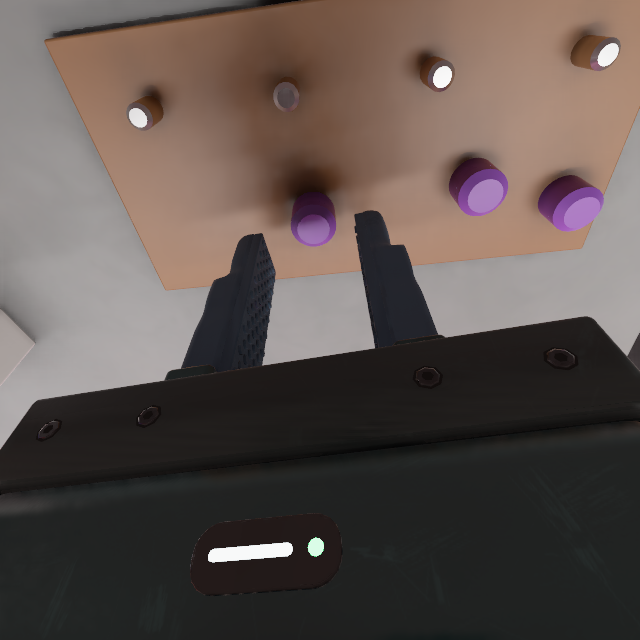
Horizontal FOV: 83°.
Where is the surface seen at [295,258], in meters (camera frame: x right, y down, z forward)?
(-0.013, -0.032, 0.185)

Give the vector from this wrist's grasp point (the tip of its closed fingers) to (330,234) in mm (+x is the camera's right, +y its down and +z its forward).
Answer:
(8, -6, 10)

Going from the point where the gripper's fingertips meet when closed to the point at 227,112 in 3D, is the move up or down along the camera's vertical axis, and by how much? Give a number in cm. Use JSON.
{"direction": "up", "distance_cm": 5.0}

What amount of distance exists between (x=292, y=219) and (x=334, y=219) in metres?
0.018

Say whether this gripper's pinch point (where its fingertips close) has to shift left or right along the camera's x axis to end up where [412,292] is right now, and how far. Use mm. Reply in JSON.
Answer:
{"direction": "right", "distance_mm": 28}

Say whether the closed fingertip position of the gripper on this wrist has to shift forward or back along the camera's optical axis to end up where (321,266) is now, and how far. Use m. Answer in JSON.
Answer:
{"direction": "forward", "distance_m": 0.039}

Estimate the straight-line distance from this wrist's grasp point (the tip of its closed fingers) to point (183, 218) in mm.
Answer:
67

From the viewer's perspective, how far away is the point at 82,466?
6.1cm

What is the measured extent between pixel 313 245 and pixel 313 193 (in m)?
0.023

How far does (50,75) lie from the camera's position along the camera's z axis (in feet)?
0.453

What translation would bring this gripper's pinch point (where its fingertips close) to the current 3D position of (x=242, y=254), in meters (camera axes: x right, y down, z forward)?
(-0.026, 0.007, -0.017)

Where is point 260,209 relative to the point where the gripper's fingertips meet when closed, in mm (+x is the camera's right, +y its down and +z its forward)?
(-25, -20, 18)

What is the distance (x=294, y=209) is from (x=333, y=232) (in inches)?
0.78

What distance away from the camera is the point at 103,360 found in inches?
9.55

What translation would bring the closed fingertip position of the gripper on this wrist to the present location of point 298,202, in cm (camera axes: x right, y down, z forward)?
(-0.7, -2.1, 1.0)

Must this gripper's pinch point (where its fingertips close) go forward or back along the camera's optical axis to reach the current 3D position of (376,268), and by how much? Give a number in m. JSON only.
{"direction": "back", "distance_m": 0.041}

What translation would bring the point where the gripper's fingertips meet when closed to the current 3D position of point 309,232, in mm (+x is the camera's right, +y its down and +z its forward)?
(-2, -7, 8)

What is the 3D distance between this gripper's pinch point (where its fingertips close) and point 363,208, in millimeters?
36

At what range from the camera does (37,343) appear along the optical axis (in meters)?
0.231

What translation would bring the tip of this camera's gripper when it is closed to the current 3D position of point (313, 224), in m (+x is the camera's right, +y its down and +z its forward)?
(0.000, -0.010, 0.005)
